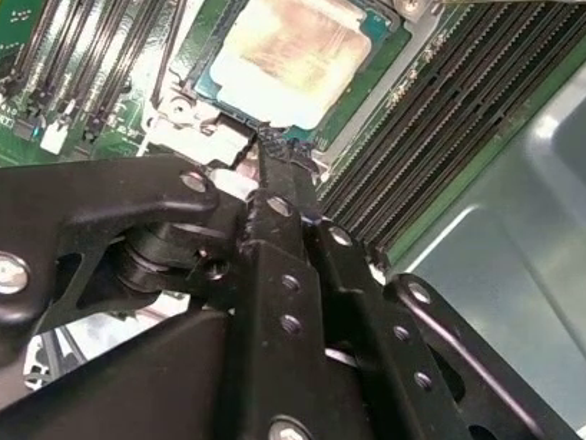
**Question:** What is the depth separation between the surface at <76, 391> and the surface at <486, 188>, the farther of the two?
**Answer:** 16.2 cm

**Question:** Which sits closer to the camera, the surface at <449, 394> or the surface at <443, 177>, in this frame?
**Answer:** the surface at <449, 394>

**Question:** Depth reading at the surface at <123, 91>?
**Answer:** 19.5 cm

**Question:** I need to know if the surface at <308, 68> is closer than 9 cm to the camera.
**Answer:** no

**Question:** So how far away from us is the surface at <558, 422> in this picture?
**Answer:** 10.4 cm

